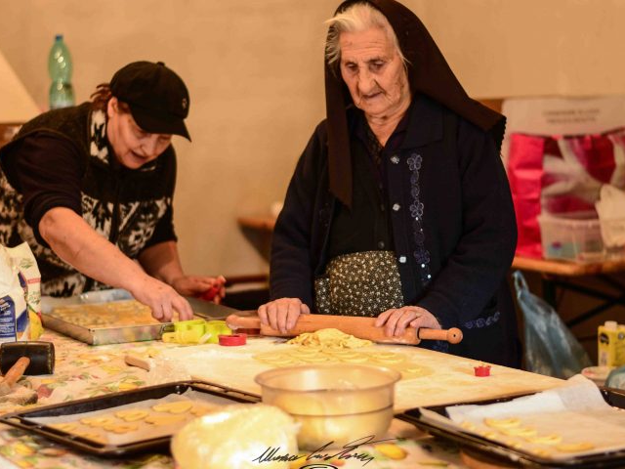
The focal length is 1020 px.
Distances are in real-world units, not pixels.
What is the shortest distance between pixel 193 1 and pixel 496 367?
4492mm

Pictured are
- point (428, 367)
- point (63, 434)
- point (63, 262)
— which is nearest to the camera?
point (63, 434)

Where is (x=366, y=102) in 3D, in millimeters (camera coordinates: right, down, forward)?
(149, -363, 2805)

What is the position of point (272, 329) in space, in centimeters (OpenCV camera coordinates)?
(-10, 25, 265)

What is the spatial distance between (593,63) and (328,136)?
2.83 m

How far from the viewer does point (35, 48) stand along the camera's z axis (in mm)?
5708

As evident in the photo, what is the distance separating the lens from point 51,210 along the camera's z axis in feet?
9.70

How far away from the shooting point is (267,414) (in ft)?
4.88

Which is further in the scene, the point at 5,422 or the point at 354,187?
the point at 354,187

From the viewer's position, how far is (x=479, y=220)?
9.07ft

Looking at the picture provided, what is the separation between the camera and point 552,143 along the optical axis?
4.74 metres

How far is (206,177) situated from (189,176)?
12 cm

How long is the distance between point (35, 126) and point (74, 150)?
0.53 feet

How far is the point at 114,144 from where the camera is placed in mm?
3218

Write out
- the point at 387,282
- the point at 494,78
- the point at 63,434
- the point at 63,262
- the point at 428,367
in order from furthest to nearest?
1. the point at 494,78
2. the point at 63,262
3. the point at 387,282
4. the point at 428,367
5. the point at 63,434

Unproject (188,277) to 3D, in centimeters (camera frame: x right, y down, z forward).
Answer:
(-43, 15, 355)

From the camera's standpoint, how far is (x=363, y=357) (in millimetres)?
2368

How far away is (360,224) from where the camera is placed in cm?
284

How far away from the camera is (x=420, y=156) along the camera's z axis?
280 centimetres

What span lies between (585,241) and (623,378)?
45.4 inches

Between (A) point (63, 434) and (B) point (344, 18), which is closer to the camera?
(A) point (63, 434)

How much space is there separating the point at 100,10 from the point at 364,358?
413 cm

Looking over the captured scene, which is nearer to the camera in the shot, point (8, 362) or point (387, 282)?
point (8, 362)
